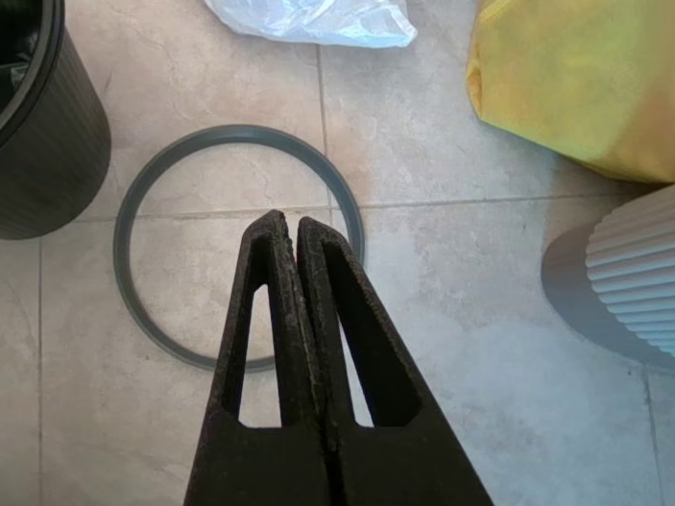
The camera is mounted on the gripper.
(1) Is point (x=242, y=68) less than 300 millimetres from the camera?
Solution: no
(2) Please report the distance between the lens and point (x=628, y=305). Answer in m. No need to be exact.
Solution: 0.54
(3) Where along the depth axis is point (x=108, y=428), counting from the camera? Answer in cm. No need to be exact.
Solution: 58
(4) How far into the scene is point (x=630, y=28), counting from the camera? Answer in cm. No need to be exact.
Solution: 52
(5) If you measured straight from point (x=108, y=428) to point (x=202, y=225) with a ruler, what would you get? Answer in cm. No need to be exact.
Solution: 23
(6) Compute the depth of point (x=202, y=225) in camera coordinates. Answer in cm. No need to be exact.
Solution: 63
